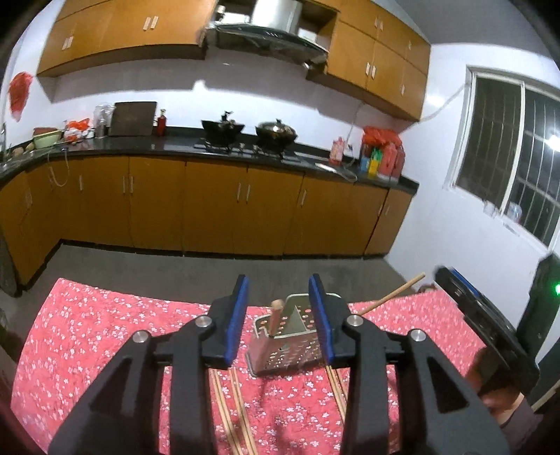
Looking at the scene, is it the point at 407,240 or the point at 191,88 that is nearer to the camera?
the point at 191,88

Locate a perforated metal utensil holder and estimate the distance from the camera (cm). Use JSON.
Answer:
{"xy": [287, 347], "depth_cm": 24.7}

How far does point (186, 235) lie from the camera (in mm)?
1329

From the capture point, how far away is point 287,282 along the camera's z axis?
144.8 centimetres

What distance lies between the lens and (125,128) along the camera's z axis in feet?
4.070

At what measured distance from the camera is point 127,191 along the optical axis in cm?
106.5

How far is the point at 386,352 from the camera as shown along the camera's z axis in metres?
0.061

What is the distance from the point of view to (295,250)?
1.629 m

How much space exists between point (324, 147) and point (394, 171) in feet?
2.304

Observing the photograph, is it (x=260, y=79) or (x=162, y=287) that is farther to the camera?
(x=260, y=79)

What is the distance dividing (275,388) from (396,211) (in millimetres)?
1837

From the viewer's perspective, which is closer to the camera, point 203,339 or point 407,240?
point 203,339

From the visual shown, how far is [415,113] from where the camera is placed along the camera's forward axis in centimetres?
150.7

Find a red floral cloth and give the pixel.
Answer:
[105,326]

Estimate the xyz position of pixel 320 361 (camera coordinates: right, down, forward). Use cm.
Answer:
(7.5, 24.4, 33.6)

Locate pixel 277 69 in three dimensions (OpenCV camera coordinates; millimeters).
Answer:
(-14, -1305, 1413)

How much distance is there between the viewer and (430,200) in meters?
1.520

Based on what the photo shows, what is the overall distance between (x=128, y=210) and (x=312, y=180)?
3.989 feet

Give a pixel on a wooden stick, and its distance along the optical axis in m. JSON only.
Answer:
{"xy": [392, 294], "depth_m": 0.235}

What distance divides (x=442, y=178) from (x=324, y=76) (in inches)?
49.97
